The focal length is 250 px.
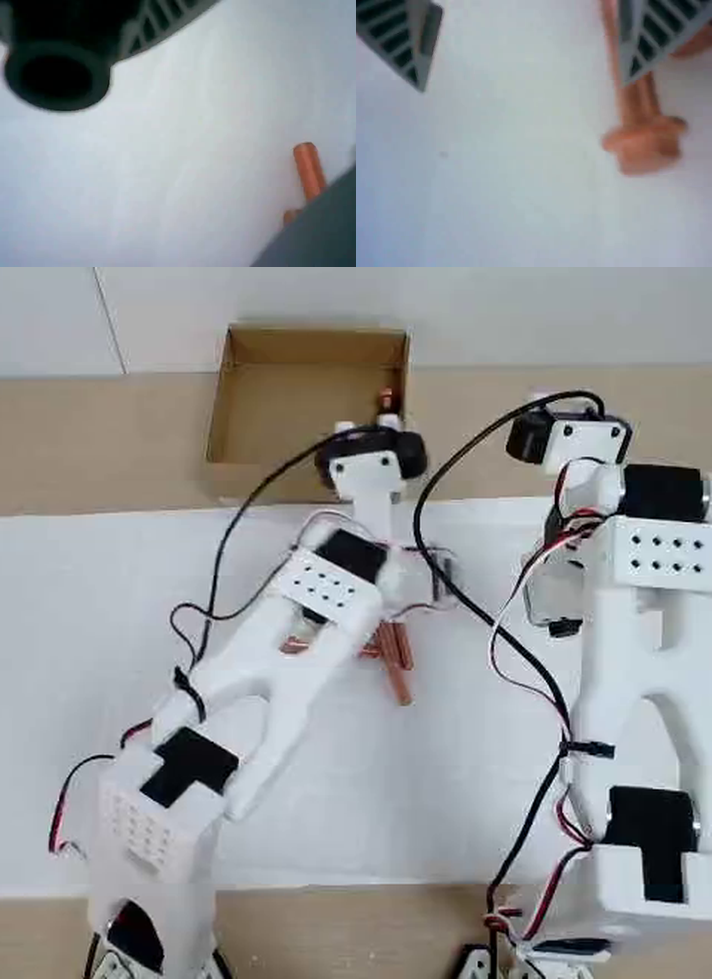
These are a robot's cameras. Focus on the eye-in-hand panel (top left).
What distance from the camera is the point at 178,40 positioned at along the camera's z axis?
0.665 ft
